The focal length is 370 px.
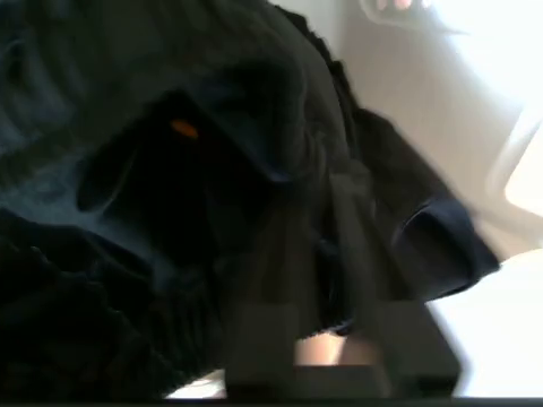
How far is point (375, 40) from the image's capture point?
443 millimetres

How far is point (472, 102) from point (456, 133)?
0.113 feet

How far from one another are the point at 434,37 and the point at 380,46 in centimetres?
6.7

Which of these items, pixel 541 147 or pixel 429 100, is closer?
pixel 541 147

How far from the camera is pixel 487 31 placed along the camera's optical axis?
34.2 cm

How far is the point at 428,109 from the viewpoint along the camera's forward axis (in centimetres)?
37.7

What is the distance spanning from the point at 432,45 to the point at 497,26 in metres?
0.07

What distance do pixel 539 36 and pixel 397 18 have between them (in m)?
0.17

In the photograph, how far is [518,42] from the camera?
319mm

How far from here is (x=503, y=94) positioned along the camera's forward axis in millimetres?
326

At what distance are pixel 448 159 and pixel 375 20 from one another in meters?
0.22

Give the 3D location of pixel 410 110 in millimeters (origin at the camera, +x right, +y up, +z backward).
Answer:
(151, 101, -389)

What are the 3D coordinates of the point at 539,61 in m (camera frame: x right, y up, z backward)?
(0.236, 0.125, -0.307)

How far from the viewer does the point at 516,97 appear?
318mm

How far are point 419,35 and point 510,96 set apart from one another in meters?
0.13

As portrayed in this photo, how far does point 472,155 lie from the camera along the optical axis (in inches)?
13.10

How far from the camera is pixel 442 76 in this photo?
37.4cm

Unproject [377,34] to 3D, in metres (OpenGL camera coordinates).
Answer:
(0.131, 0.208, -0.442)

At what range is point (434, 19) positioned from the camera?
38.8 cm
